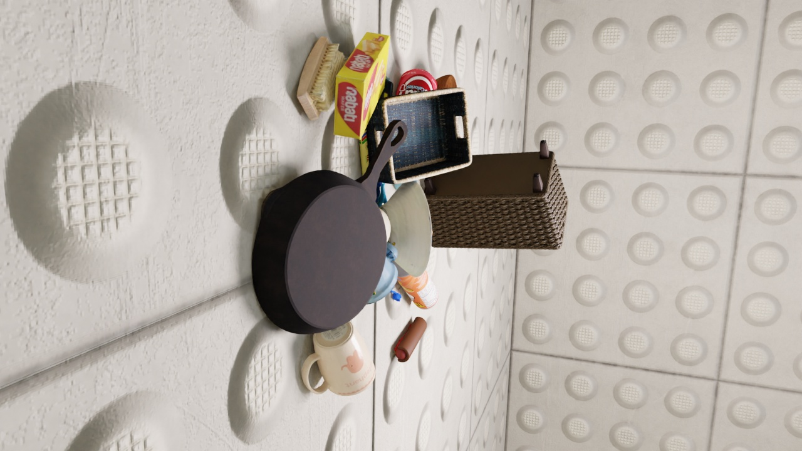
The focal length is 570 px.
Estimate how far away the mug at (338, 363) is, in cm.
87.5
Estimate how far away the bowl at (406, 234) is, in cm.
102.1
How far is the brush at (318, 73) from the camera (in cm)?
79.5
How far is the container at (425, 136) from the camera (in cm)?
101.7
